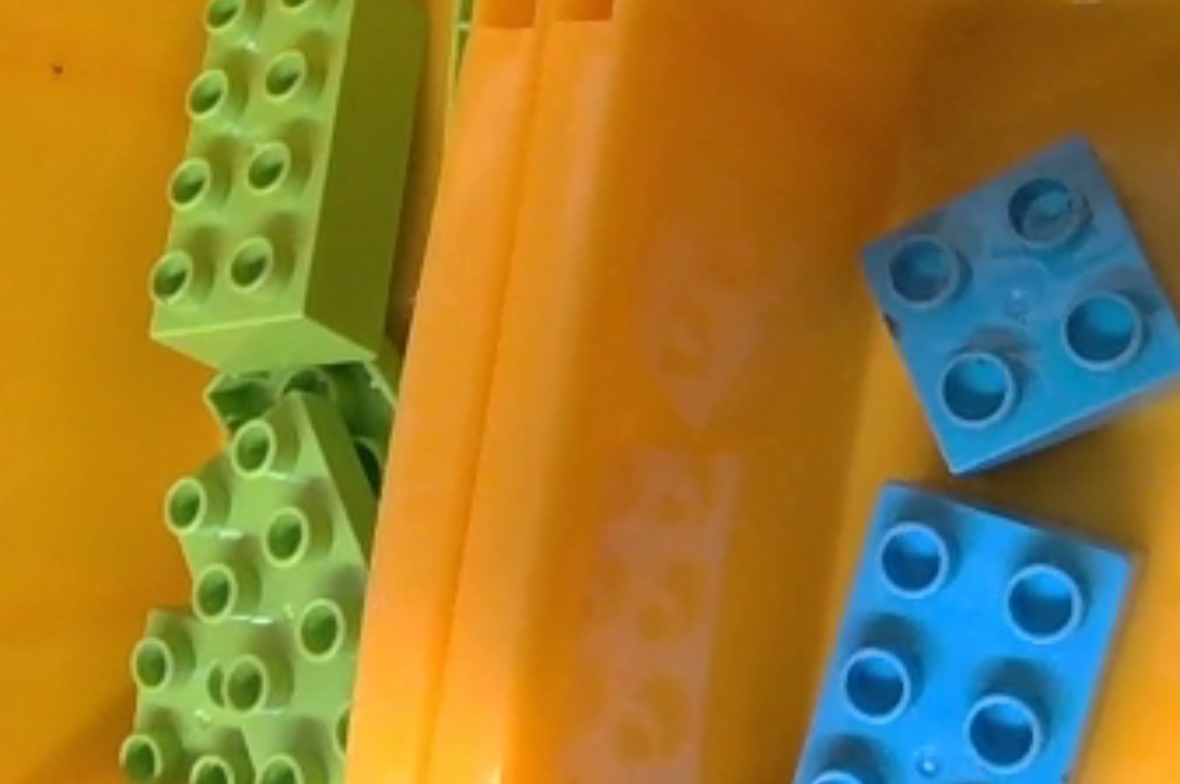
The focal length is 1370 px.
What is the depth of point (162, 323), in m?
0.214
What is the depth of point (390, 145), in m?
0.220
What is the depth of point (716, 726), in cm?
16.8
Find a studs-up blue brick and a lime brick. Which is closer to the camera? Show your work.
Studs-up blue brick: at (978, 621), depth: about 16.4 cm
Lime brick: at (271, 278), depth: about 20.1 cm
Comparison: 16.4 < 20.1
Answer: studs-up blue brick
